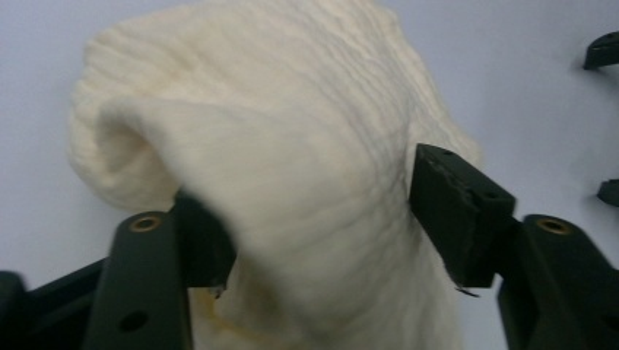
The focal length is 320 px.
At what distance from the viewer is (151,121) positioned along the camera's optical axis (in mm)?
94

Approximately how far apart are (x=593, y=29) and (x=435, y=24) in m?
0.134

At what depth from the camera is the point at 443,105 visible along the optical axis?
178 millimetres

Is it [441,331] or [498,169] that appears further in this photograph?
[498,169]

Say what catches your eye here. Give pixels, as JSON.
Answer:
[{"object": "cloth", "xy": [292, 139]}]

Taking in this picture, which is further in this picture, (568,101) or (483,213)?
(568,101)

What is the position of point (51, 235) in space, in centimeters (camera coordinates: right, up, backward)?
(-10.6, -2.5, -13.0)

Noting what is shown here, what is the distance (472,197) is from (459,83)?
0.144m

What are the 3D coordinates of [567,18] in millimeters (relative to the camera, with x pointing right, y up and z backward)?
(194, 117, -235)

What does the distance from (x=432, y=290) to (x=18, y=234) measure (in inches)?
6.81

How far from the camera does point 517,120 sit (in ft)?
0.633

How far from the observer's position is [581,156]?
0.194 metres

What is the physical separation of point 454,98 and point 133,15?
0.189 m

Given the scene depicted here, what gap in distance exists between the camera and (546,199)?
178 mm

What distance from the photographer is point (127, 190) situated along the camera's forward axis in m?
0.112

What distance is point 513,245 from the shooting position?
72mm

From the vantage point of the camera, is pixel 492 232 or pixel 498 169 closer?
pixel 492 232

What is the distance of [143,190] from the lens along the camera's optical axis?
111mm
